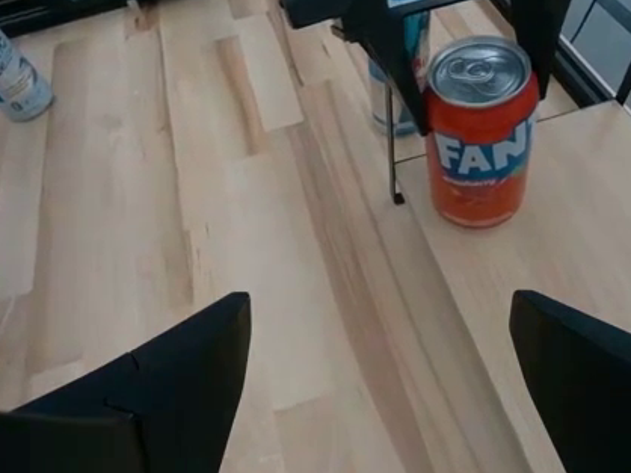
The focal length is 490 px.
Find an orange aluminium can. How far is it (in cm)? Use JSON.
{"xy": [483, 85], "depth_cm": 25.9}
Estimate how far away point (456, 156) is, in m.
0.281
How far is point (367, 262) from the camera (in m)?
0.397
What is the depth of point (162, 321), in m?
0.389
